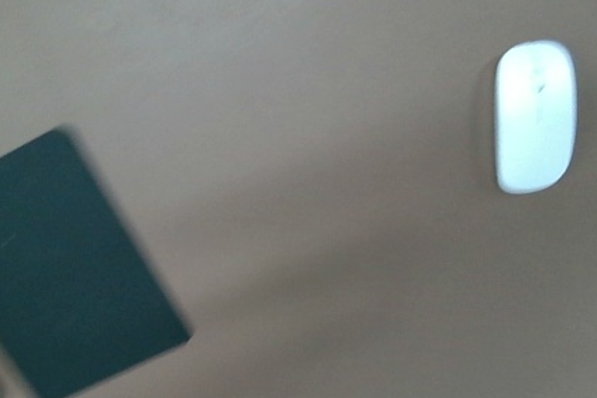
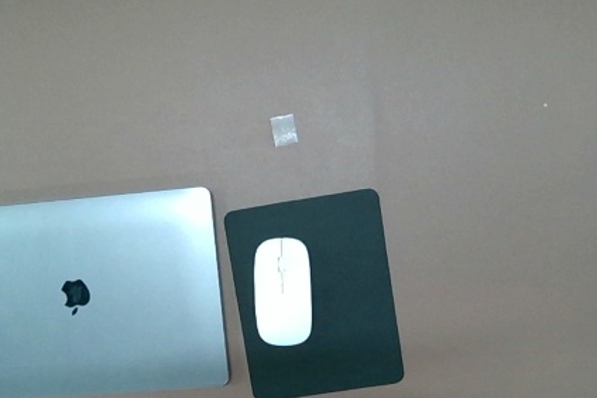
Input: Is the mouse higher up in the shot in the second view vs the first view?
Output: no
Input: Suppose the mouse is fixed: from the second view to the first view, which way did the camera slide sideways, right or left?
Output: left
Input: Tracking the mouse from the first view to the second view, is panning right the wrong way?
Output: yes
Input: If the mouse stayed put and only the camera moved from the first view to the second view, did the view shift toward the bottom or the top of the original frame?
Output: the top
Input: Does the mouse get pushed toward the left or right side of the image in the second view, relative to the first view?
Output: left
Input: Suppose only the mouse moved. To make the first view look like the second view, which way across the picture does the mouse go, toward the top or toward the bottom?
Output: toward the bottom
